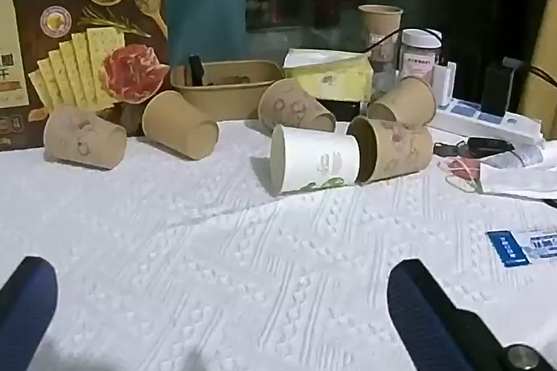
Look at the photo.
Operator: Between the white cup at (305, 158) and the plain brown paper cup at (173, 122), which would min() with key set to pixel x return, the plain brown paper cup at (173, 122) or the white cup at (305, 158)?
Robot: the plain brown paper cup
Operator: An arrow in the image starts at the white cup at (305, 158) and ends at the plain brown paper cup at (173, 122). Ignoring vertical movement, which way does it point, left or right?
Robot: left
